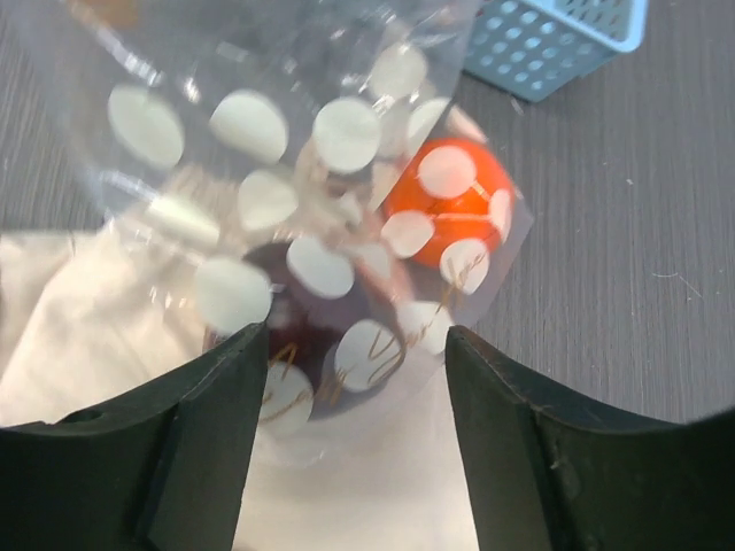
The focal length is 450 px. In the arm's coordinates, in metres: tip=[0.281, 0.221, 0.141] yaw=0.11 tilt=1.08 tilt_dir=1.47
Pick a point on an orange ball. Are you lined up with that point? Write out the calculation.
Orange ball: pixel (455, 183)
Where the gripper would land if it went straight down: (333, 337)
Gap right in the picture: about 0.074 m
Gap up in the picture: about 0.082 m
Picture right, in the arm's axes = (cos(yaw), sin(yaw)) = (cos(0.11), sin(0.11)) = (0.994, 0.110)
Picture up, in the arm's axes = (-sin(yaw), cos(yaw)) = (-0.110, 0.994)
Move = gap right * picture right + gap up * picture up = 0.074 * (0.994, 0.110) + 0.082 * (-0.110, 0.994) = (0.065, 0.090) m
New position = tip + move = (0.281, 0.221) + (0.065, 0.090) = (0.346, 0.311) m
Distance to move = sqrt(0.065^2 + 0.090^2) = 0.111 m
Lined up (within 0.02 m)? 0.111 >= 0.02, so no
